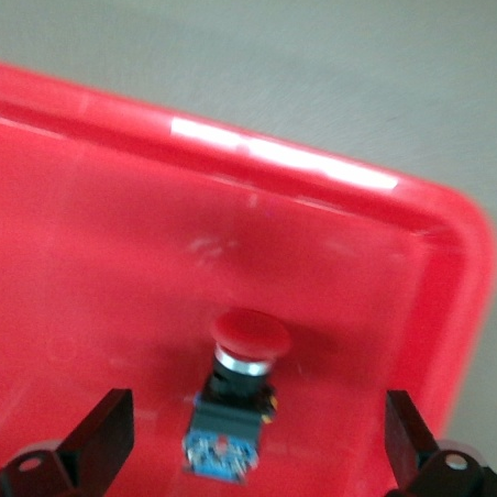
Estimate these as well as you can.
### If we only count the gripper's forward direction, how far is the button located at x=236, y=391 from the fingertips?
39mm.

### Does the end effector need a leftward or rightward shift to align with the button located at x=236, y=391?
Left.

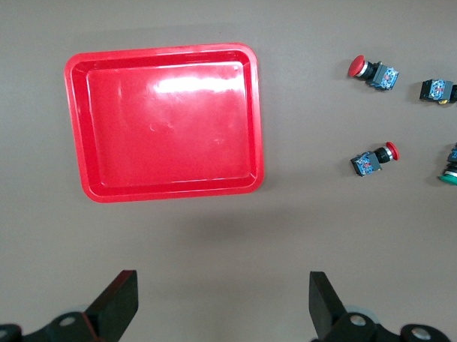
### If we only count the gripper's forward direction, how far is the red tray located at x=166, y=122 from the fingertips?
383mm.

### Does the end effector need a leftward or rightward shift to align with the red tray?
Left.

